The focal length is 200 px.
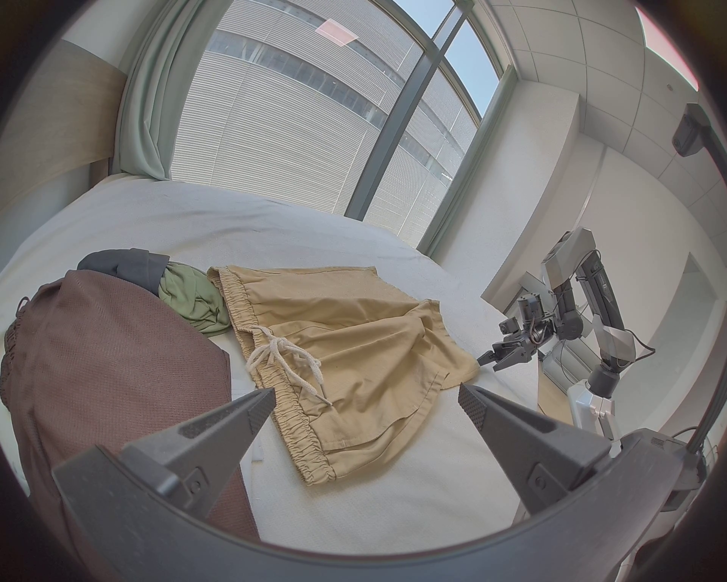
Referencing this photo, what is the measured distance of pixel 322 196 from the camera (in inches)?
49.49

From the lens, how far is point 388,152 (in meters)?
1.18

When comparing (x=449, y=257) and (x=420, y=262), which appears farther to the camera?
(x=449, y=257)

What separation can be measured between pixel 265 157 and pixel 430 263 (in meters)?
1.21

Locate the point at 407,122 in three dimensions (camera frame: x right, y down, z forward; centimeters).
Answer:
(30.4, -118.9, 108.3)

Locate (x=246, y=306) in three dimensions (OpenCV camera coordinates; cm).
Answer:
(-15.4, 1.9, 23.2)

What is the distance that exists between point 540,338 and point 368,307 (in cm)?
38.2

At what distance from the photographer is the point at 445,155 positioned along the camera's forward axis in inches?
58.92

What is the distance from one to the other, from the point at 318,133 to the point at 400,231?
110.7cm

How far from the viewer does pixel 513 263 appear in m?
1.92

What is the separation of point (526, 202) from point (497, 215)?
31.1 centimetres

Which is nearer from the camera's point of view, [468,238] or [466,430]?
[466,430]

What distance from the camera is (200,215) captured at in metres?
0.44

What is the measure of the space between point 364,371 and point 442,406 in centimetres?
15.1

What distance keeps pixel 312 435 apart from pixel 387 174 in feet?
5.22

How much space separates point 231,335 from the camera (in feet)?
0.76

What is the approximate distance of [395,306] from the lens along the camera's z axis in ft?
1.36

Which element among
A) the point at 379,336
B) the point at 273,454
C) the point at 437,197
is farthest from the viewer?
the point at 437,197

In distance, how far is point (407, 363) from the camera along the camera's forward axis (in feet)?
1.05

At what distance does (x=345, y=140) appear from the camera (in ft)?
3.53

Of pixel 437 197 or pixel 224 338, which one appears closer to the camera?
pixel 224 338

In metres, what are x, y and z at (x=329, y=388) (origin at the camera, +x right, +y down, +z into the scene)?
(-0.041, 0.114, 0.215)

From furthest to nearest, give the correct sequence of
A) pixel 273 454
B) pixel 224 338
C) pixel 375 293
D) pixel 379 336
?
pixel 375 293
pixel 379 336
pixel 224 338
pixel 273 454
